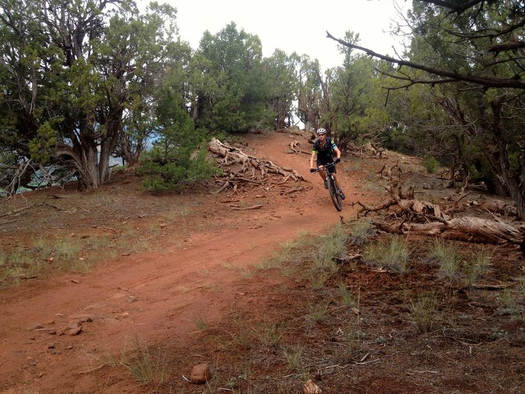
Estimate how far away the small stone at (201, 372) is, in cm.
275.0
